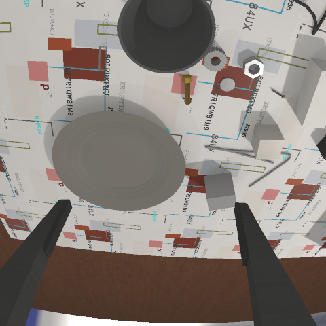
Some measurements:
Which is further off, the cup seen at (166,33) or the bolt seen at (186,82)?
the bolt

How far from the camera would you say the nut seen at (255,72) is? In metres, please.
about 0.370 m

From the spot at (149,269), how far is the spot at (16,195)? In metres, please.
about 2.333 m

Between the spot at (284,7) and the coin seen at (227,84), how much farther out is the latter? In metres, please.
about 0.084 m

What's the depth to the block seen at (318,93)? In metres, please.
about 0.345 m

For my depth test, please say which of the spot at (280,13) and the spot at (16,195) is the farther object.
the spot at (16,195)

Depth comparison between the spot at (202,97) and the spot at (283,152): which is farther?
the spot at (283,152)

